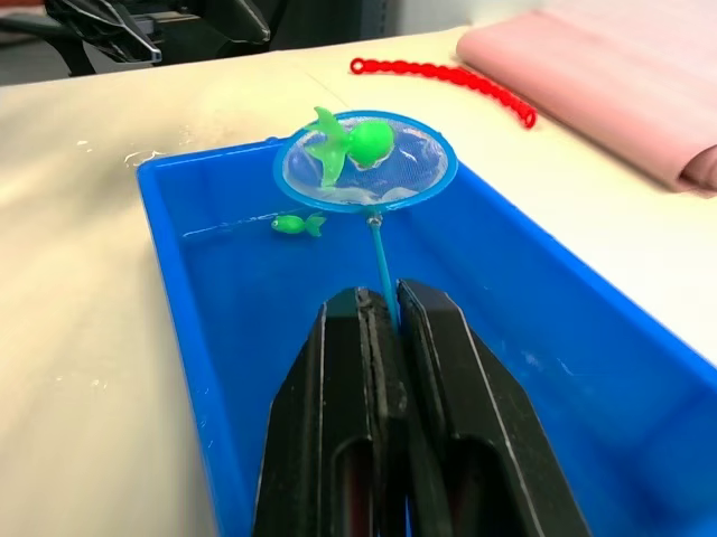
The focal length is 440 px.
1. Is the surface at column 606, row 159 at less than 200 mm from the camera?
No
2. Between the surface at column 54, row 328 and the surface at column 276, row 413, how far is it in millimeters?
275
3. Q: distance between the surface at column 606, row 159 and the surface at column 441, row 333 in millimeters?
494
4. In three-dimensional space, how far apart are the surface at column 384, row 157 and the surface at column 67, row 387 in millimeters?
214
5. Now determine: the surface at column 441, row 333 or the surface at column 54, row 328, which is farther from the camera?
surface at column 54, row 328
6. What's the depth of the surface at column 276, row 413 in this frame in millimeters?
62
